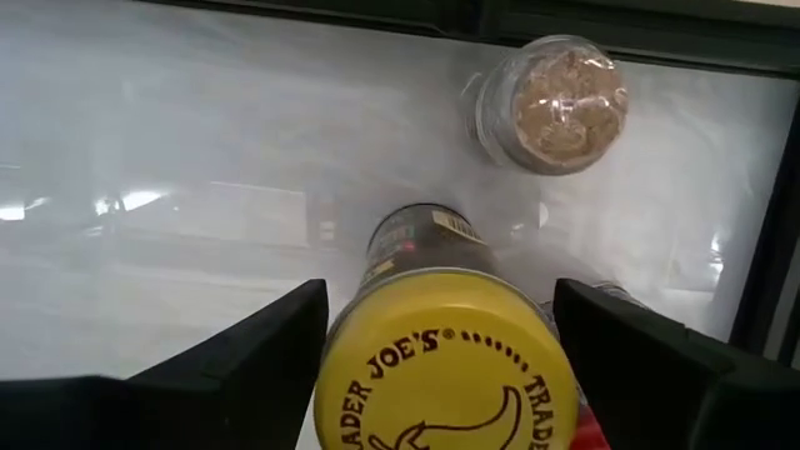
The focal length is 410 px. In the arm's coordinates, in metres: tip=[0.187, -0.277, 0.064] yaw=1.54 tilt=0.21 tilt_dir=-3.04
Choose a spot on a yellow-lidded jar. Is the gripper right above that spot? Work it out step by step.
Yellow-lidded jar: pixel (440, 366)
Going straight down, the gripper lands at: (446, 294)
Gap right in the picture: about -0.004 m
Gap up in the picture: about 0.000 m
Picture right, in the arm's axes = (cos(yaw), sin(yaw)) = (cos(1.54), sin(1.54)) = (0.031, 1.000)
Picture up, in the arm's axes = (-sin(yaw), cos(yaw)) = (-1.000, 0.031)
Move = gap right * picture right + gap up * picture up = -0.004 * (0.031, 1.000) + 0.000 * (-1.000, 0.031) = (0.000, -0.004) m
Goal = tip + move = (0.187, -0.277) + (0.000, -0.004) = (0.187, -0.281) m
Length of the move = sqrt(0.000^2 + (-0.004)^2) = 0.004 m
Lined up (within 0.02 m)? 0.004 < 0.02, so yes
